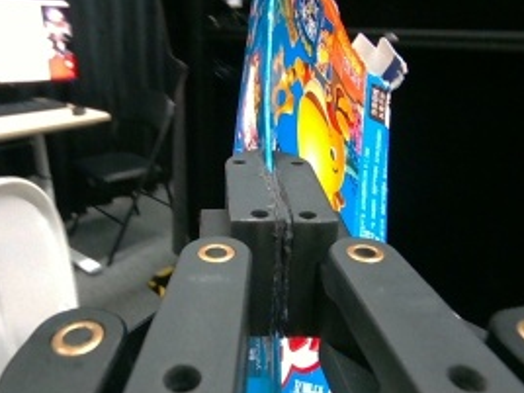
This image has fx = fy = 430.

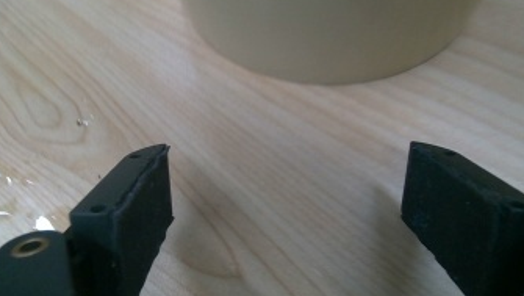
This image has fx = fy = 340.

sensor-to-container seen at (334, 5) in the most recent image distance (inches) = 4
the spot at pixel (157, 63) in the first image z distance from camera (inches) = 89
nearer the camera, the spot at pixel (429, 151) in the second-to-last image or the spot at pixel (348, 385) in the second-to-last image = spot at pixel (348, 385) in the second-to-last image
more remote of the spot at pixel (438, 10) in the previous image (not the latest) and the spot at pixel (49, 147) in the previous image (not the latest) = spot at pixel (49, 147) in the previous image (not the latest)
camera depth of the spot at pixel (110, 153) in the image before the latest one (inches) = 92
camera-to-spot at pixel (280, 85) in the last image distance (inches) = 5
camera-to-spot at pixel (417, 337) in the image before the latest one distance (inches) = 2
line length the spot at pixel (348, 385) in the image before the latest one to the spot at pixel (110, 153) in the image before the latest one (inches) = 96
